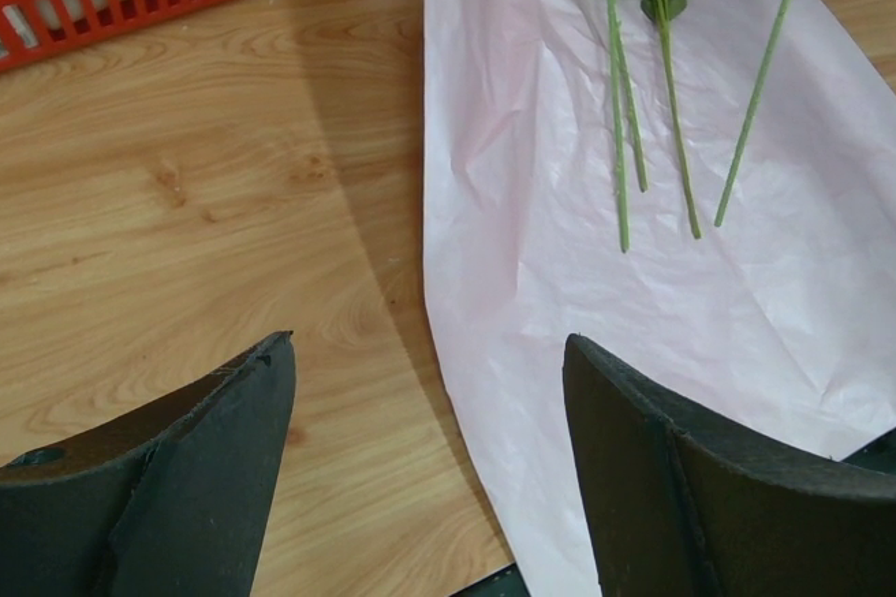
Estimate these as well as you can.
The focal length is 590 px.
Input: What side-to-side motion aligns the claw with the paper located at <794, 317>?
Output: 27.8 cm to the right
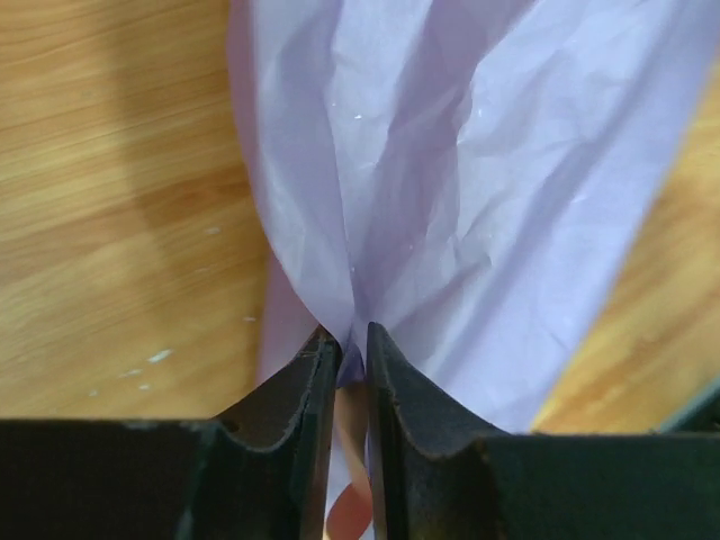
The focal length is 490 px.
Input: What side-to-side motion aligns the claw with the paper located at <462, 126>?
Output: 5.4 cm to the right
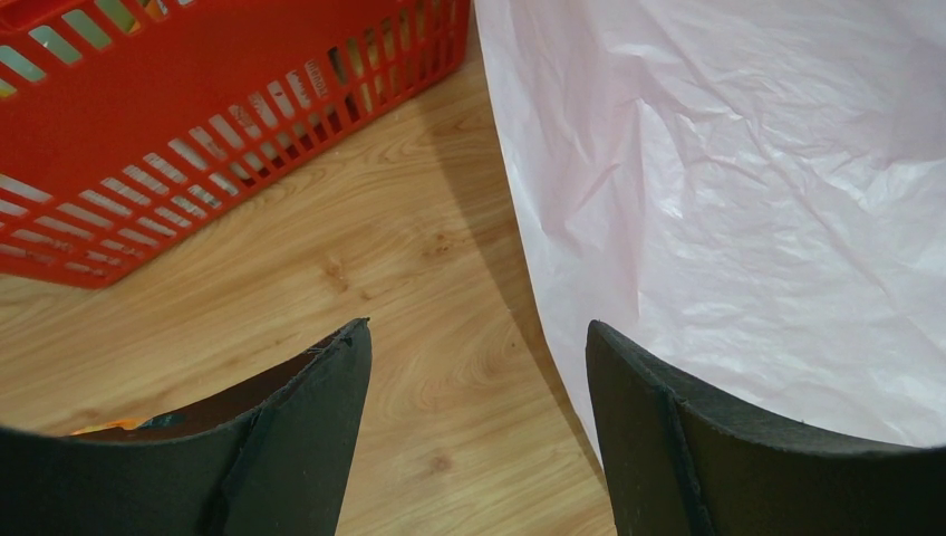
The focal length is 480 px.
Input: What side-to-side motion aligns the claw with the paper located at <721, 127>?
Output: 21.3 cm to the right
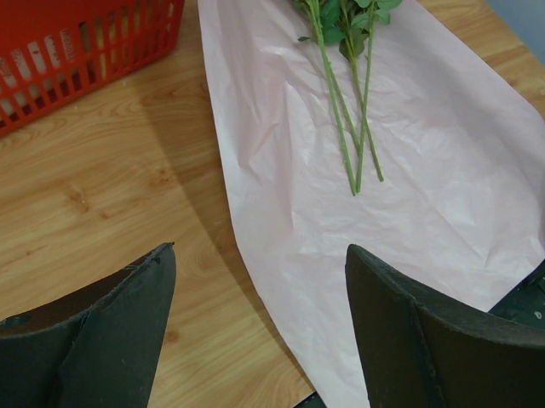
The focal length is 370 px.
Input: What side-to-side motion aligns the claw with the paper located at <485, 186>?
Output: 29.6 cm to the right
